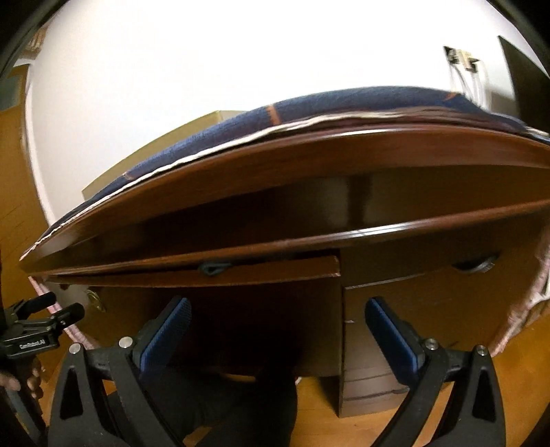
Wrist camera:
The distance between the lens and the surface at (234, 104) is 21.8 in.
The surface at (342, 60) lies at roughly 17.8 in from the camera.
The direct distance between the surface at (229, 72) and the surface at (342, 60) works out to 13.6 in.
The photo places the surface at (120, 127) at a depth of 23.1 in.
